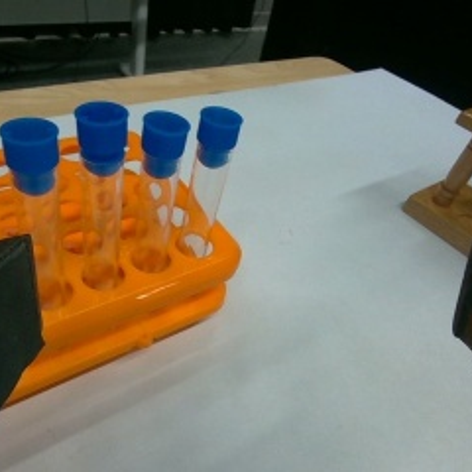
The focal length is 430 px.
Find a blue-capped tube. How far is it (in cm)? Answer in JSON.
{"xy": [219, 124], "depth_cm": 15.5}
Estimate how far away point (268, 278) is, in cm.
25.9
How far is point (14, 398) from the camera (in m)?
0.170
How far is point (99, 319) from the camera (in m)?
0.169
